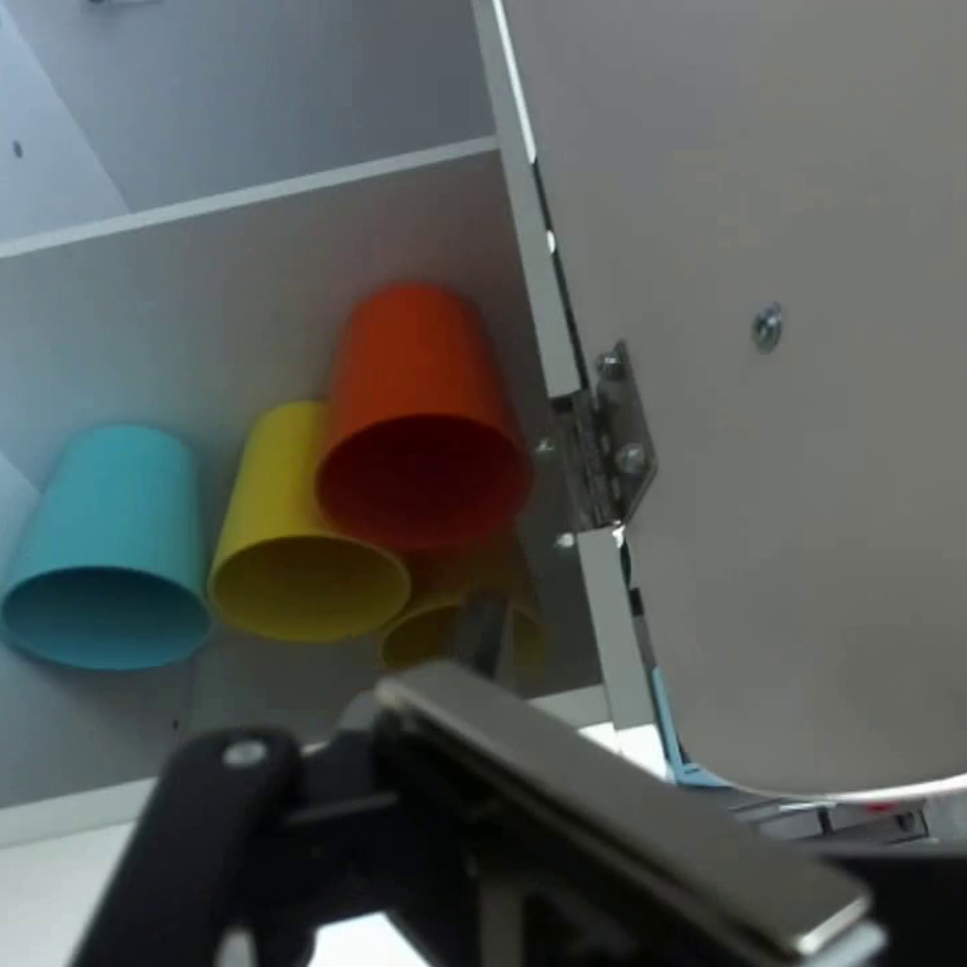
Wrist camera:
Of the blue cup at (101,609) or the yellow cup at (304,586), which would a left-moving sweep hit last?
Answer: The blue cup
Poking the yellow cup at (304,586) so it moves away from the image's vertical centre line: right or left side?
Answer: Right
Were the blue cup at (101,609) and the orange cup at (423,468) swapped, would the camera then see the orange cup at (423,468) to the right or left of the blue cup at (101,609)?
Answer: Left
